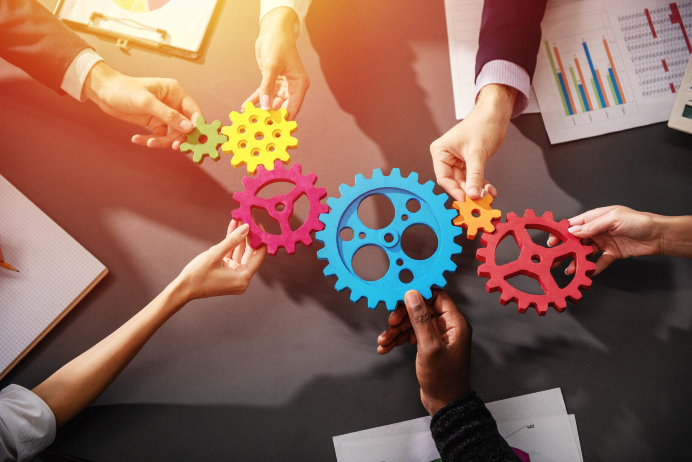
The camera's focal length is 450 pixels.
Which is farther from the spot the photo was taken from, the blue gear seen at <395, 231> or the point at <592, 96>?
In terms of distance to the camera, between the blue gear seen at <395, 231> and the point at <592, 96> the larger belongs to the point at <592, 96>.

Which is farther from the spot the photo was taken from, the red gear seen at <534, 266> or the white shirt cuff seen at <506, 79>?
In terms of distance to the camera, between the red gear seen at <534, 266> and the white shirt cuff seen at <506, 79> the larger belongs to the white shirt cuff.

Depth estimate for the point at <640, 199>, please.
Seen from the camera, the point at <640, 199> lies at a depth of 579 millimeters.

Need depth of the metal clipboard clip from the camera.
The metal clipboard clip is at a depth of 650 millimeters.

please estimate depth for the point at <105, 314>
The camera is separated from the point at <105, 314> by 566 millimeters.

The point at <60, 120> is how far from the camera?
The point at <60, 120> appears at a camera distance of 636 millimeters.

